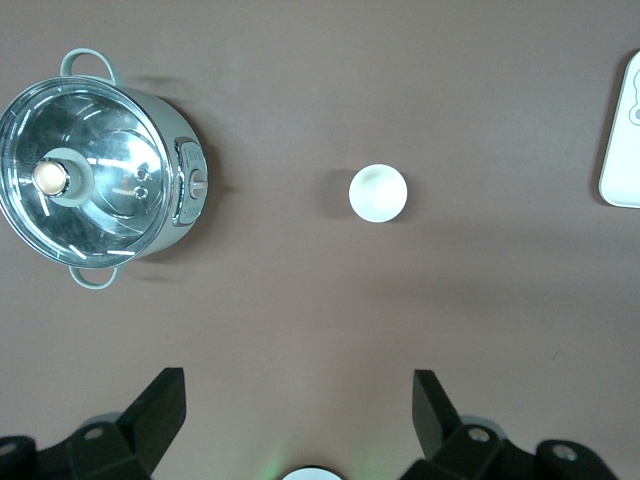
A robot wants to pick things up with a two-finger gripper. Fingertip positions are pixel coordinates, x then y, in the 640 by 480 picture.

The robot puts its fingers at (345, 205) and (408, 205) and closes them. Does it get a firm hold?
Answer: Yes

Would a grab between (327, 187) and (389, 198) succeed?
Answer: No

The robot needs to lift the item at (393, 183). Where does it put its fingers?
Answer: [[352, 212], [400, 170]]

